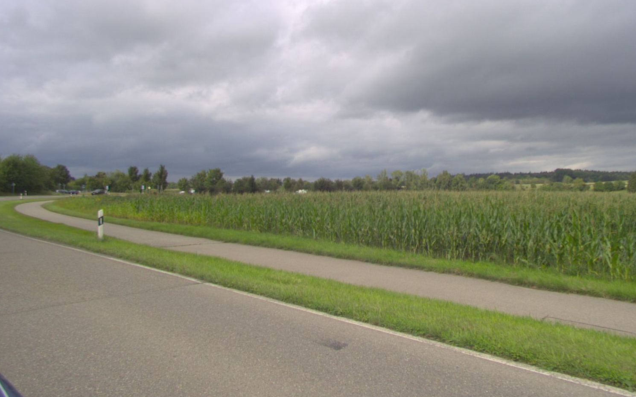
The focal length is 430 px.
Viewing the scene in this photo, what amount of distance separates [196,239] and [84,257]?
7.85 metres

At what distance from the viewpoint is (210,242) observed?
17385 millimetres

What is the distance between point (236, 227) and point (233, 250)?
15.5 feet

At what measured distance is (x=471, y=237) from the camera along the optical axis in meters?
11.7

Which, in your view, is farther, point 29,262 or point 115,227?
point 115,227

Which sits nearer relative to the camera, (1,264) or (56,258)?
(1,264)

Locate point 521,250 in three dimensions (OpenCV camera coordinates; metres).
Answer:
(5.26, 1.31, 10.81)

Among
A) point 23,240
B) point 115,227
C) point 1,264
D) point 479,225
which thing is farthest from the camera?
point 115,227

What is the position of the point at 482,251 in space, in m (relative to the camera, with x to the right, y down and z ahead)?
(4.90, 1.53, 12.52)

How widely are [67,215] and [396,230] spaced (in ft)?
103

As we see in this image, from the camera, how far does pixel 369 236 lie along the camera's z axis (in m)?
14.2

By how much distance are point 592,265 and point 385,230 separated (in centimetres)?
590

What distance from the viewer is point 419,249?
1444cm

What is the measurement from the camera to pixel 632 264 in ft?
31.6

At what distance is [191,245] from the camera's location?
1638 cm

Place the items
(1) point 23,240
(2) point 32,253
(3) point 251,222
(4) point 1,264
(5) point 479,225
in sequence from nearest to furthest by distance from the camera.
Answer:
(4) point 1,264, (2) point 32,253, (5) point 479,225, (1) point 23,240, (3) point 251,222

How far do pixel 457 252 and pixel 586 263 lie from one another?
415 cm

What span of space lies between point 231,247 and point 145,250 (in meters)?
3.10

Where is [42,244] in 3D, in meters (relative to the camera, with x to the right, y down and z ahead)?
(-8.55, 1.37, 13.80)

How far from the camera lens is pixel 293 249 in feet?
46.9

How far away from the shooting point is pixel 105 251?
1096cm

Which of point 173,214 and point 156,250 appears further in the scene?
point 173,214

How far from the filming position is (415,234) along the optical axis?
12.9 metres
